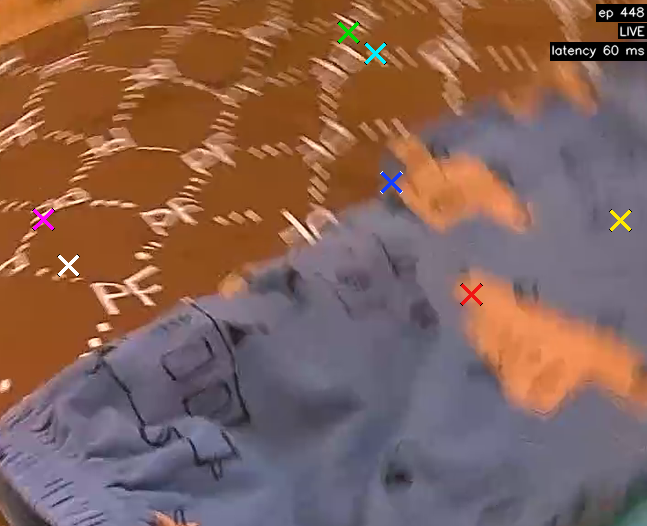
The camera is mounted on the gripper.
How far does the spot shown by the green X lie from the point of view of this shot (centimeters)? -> 45.0 cm
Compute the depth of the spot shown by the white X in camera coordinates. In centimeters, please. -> 31.7 cm
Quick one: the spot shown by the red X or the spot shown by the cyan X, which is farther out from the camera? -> The spot shown by the cyan X
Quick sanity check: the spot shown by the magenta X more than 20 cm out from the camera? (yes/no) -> Yes
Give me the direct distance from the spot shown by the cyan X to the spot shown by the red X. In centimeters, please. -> 21.5 cm
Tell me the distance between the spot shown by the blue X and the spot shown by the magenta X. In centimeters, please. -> 18.7 cm
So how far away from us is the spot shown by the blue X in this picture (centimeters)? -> 33.0 cm
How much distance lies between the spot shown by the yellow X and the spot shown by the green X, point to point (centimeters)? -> 25.2 cm
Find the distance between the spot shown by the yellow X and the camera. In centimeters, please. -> 27.0 cm
